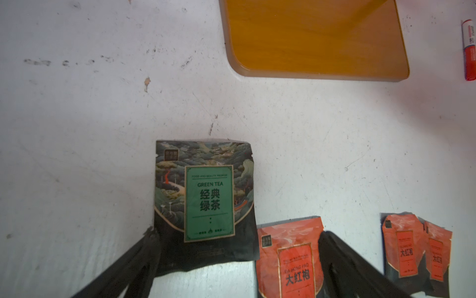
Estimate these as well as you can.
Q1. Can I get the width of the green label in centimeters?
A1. 3.7

